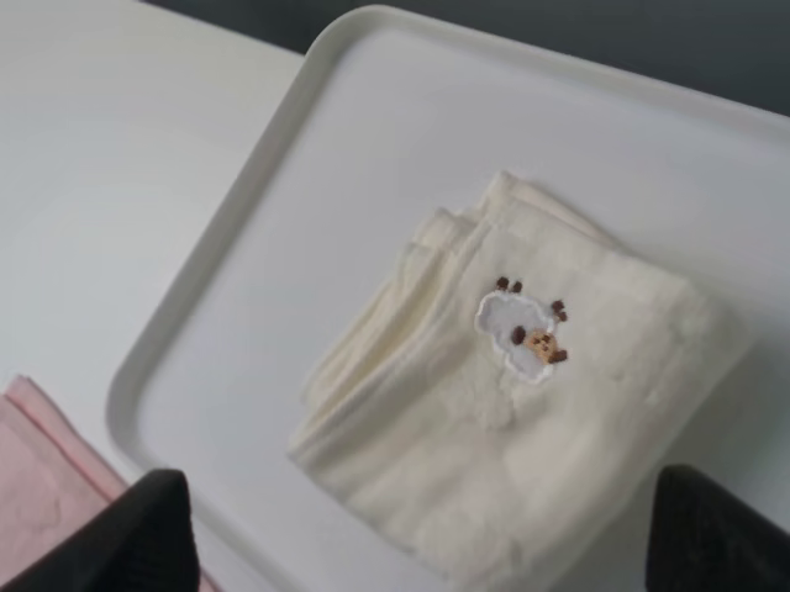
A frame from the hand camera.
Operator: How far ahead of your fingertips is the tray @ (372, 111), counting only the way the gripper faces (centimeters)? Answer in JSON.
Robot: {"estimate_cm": 29.0}
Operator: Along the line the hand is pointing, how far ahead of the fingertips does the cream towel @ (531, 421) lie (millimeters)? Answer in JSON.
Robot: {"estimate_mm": 133}
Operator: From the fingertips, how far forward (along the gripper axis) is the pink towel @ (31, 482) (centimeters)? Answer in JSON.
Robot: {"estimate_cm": 23.6}
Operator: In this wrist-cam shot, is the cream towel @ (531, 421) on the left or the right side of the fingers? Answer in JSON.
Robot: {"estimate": "right"}
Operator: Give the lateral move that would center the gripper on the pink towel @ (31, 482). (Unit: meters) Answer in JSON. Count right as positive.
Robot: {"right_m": -0.187}
